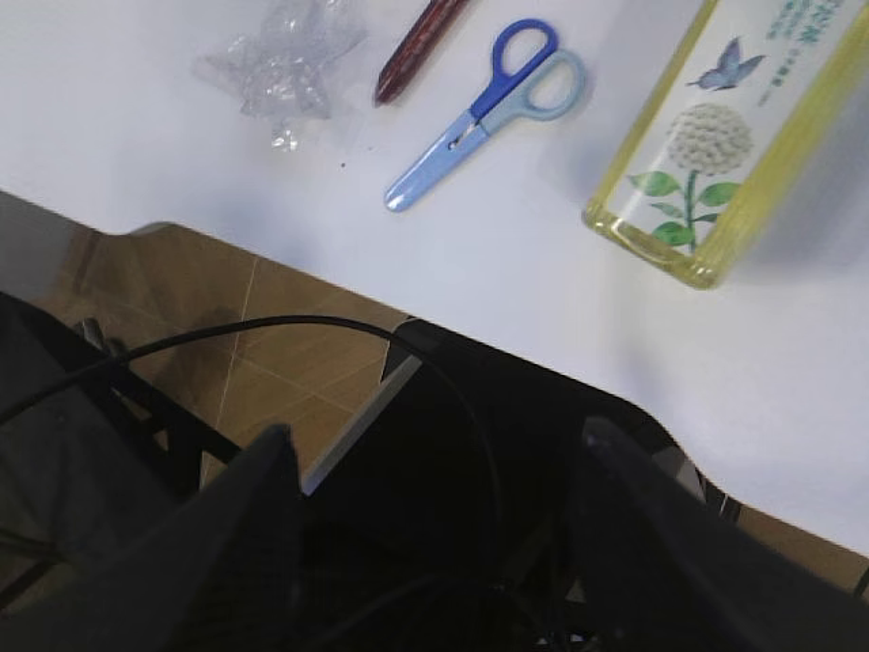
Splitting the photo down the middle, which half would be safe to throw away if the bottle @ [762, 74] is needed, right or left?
left

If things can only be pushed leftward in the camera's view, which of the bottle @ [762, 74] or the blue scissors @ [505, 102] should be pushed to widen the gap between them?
the blue scissors

